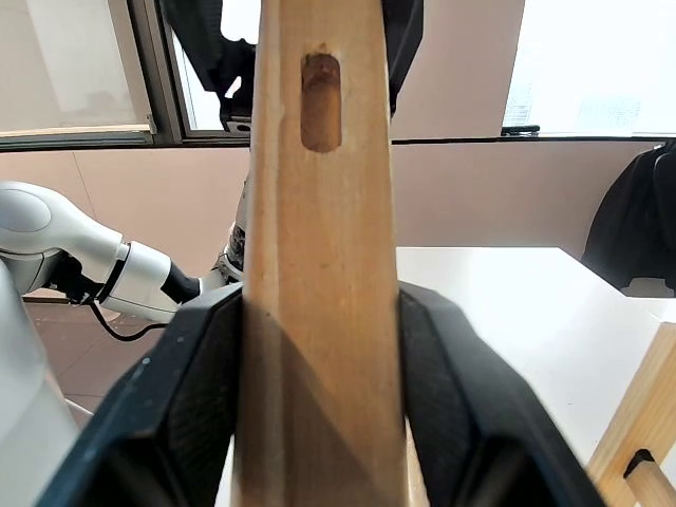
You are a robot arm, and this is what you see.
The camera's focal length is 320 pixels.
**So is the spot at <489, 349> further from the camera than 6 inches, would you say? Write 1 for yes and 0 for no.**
0

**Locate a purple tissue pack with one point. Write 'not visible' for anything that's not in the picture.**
not visible

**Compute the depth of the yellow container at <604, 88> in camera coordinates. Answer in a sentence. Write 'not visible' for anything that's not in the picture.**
not visible

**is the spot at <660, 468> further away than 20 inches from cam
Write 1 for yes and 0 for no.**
0

